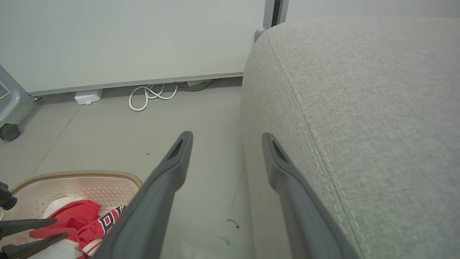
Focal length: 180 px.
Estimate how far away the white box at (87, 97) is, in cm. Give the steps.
Actual size ≈ 10.0 cm
Opposite edges: (75, 99), (101, 96)
Apparent size = √((101 - 75)² + (99 - 96)²) = 26 px
Distance = focal length × actual size / apparent size = 180 × 10.0 / 26 = 69.2 cm
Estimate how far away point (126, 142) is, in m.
0.576
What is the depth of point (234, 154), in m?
0.535
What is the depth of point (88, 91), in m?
0.710
